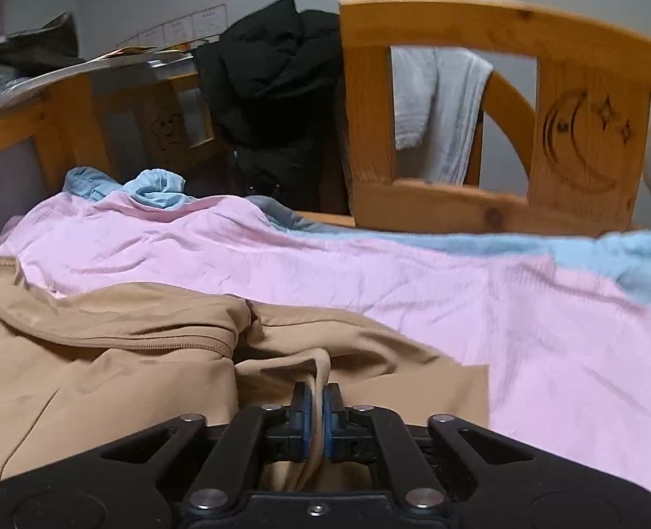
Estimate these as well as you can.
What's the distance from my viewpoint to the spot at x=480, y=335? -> 0.232 m
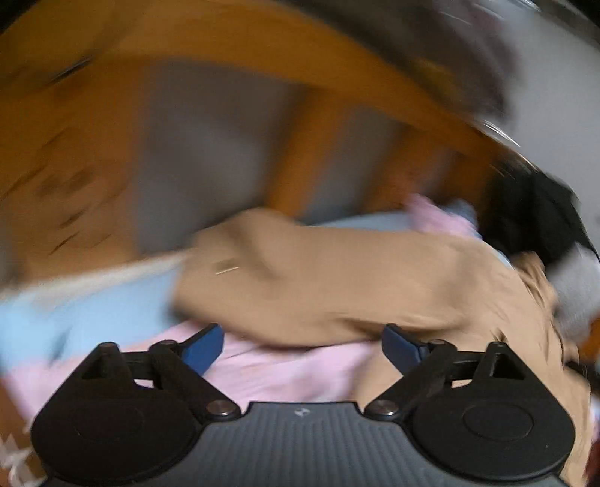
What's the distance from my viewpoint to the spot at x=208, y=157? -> 0.220 m
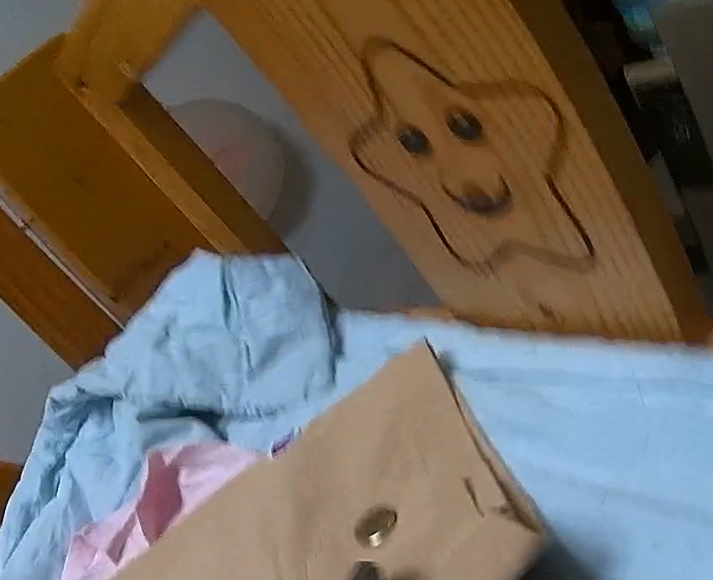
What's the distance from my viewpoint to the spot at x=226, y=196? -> 0.409 m
